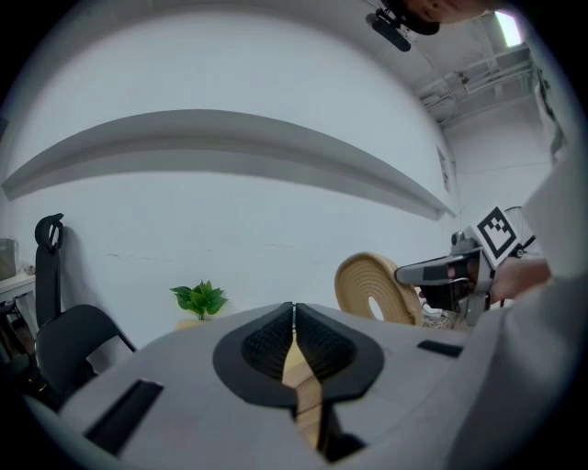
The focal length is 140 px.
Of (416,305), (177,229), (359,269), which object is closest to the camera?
(416,305)

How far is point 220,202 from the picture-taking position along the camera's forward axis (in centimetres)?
48.7

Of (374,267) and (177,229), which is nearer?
(374,267)

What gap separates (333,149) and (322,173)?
0.129 metres

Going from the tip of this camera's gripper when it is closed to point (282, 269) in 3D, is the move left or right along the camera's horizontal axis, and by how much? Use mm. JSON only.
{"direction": "left", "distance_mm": 61}

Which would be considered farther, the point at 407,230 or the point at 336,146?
the point at 407,230

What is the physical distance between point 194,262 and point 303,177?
0.583m

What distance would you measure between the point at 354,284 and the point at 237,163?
1.886ft

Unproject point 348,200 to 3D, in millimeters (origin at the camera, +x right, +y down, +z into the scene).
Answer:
(289, -183, 706)

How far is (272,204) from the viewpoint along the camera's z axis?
22.10 inches

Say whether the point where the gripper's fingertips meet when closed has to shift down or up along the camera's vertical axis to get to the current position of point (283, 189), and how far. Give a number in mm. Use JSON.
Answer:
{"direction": "up", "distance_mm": 247}

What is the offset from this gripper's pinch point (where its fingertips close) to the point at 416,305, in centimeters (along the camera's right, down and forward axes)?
(17.9, 5.6, 4.8)

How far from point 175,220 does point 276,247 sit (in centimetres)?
41.5

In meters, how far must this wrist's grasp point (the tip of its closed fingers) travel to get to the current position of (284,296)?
0.533

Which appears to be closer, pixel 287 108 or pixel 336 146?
pixel 287 108

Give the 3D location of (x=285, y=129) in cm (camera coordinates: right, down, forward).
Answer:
(-3.5, -39.0, 44.4)

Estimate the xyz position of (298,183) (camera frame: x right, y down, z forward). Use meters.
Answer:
(0.015, -0.231, 0.598)

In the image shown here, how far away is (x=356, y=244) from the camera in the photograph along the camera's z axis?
73.2cm

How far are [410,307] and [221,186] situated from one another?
636 millimetres

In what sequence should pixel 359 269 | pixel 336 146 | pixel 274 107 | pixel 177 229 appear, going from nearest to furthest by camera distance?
pixel 359 269 < pixel 274 107 < pixel 177 229 < pixel 336 146

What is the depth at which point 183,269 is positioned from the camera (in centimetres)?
44.2

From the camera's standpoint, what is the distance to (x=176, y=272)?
43.2cm

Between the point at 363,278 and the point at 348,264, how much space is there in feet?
0.122

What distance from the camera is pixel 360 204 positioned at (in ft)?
2.423

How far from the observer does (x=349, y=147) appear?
1.706 ft

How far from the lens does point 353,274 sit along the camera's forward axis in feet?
0.802

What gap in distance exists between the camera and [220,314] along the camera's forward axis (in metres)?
0.490
